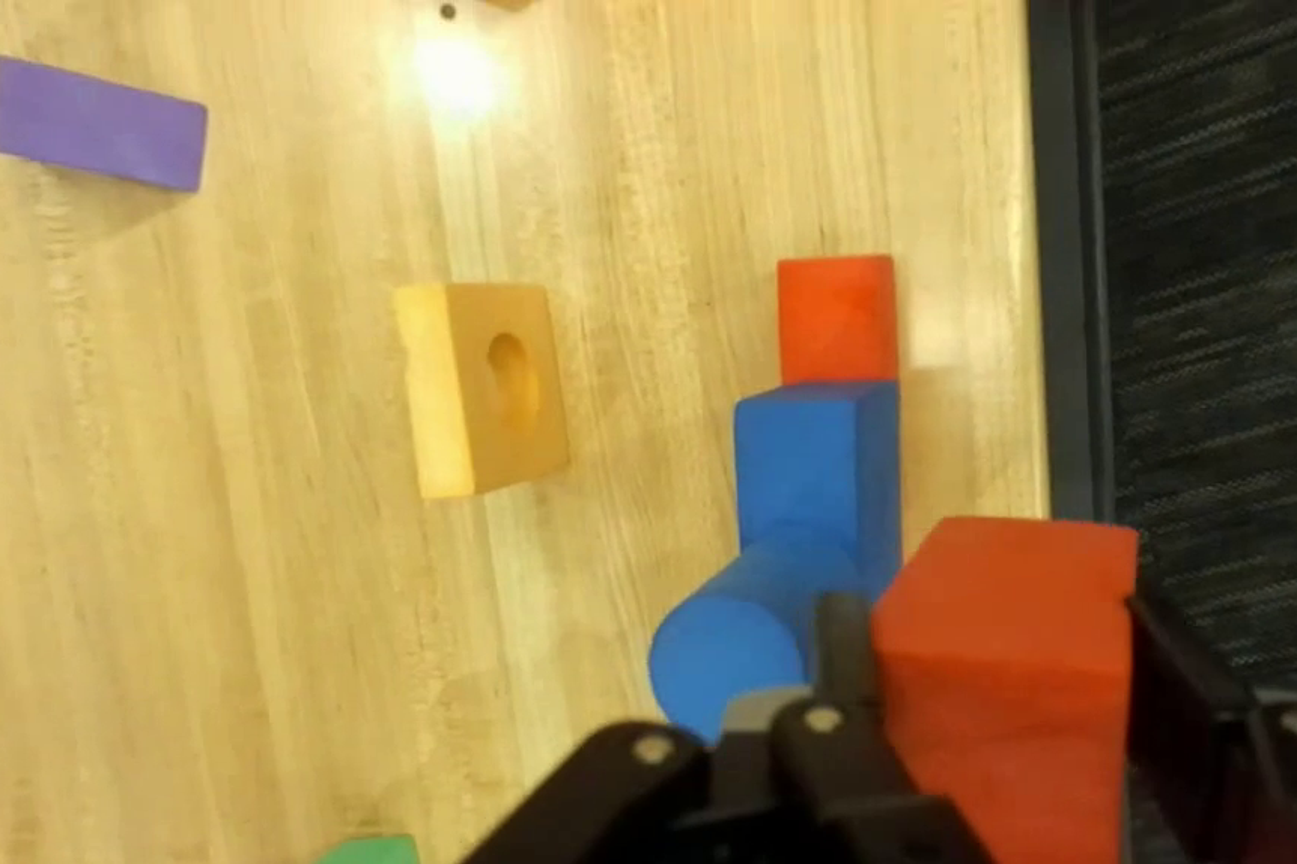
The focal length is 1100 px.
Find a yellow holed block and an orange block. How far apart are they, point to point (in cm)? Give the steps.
Yellow holed block: at (474, 325), depth ≈ 39.5 cm
Orange block: at (1002, 634), depth ≈ 16.3 cm
Gap in the image plane ≈ 17.3 cm
Depth gap = 39.5 − 16.3 = 23.2 cm
Straight-line distance = √(gap in the image plane² + depth gap²) = √(17.3² + 23.2²) = 28.9 cm
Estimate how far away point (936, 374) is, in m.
0.416
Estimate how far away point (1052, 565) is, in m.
0.184
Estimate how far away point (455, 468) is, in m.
0.389
